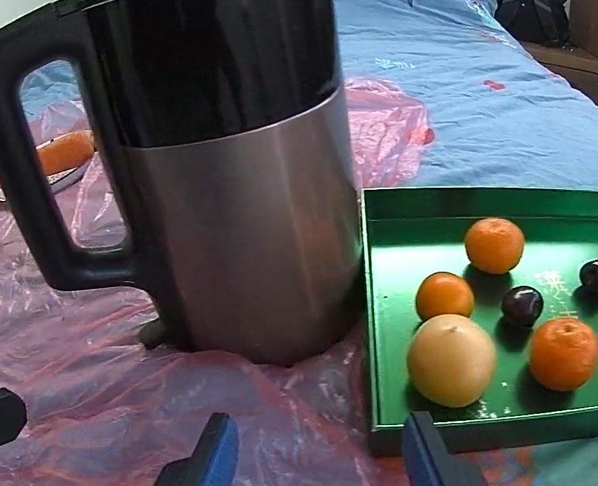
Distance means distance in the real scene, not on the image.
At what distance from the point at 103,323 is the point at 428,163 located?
1.114ft

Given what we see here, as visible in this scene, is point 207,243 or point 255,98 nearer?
point 255,98

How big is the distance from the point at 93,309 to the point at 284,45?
25.6cm

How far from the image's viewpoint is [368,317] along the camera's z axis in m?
0.244

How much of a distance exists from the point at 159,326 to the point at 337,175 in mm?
157

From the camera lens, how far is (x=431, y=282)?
259mm

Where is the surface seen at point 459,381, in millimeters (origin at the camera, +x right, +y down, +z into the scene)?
(84, 70, 205)

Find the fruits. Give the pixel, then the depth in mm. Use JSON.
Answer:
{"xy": [560, 353], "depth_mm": 205}

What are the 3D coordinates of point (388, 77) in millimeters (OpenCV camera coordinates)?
(148, -289, 693)

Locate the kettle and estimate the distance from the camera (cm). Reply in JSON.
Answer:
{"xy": [220, 157], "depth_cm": 18.4}

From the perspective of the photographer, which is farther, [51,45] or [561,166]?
[561,166]

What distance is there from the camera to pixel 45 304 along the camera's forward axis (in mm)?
331

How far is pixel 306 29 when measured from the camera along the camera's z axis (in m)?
0.172

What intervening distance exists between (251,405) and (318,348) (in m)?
0.062

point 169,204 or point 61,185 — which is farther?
point 61,185

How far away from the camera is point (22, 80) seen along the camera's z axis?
0.153 m

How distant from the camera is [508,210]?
34.9 centimetres

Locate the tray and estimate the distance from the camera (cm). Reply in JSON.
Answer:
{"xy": [562, 431], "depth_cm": 18.3}

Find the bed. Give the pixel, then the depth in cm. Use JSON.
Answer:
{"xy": [508, 122], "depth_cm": 52.5}

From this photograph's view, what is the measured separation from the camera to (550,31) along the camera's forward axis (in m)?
1.304

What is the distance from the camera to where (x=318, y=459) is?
0.197m
